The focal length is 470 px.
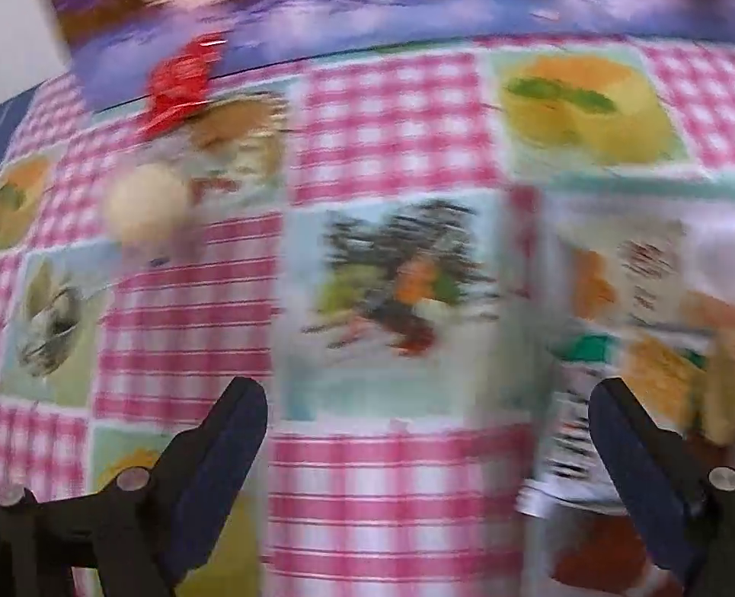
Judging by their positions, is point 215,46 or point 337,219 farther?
point 215,46

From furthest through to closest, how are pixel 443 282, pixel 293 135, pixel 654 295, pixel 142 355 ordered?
1. pixel 293 135
2. pixel 142 355
3. pixel 443 282
4. pixel 654 295

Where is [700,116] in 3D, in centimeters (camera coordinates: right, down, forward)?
(21.6, -11.7, 23.1)

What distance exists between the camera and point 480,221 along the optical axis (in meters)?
0.237

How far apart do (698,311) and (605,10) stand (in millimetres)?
236

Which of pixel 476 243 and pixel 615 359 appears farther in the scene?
pixel 476 243

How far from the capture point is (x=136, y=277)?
0.899 ft

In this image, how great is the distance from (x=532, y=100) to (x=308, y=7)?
173mm

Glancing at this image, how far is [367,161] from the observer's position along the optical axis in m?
0.268

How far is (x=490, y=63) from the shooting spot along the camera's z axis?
0.928 ft

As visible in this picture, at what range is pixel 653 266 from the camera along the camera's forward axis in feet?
0.597

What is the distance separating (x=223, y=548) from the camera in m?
0.198

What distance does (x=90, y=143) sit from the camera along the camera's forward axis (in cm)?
35.1

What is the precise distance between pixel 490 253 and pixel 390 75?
0.512 feet

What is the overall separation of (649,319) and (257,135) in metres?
0.261

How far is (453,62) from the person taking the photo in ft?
0.951

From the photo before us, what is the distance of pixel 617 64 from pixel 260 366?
0.991 feet

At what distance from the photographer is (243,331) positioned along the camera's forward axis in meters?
0.242

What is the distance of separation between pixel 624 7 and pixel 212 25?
0.312 m

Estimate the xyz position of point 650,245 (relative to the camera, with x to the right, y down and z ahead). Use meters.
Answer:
(0.130, -0.023, 0.186)

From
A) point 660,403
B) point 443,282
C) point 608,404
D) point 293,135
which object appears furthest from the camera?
point 293,135

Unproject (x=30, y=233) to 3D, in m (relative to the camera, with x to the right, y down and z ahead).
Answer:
(-0.295, -0.047, 0.325)

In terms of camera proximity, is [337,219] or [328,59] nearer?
[337,219]
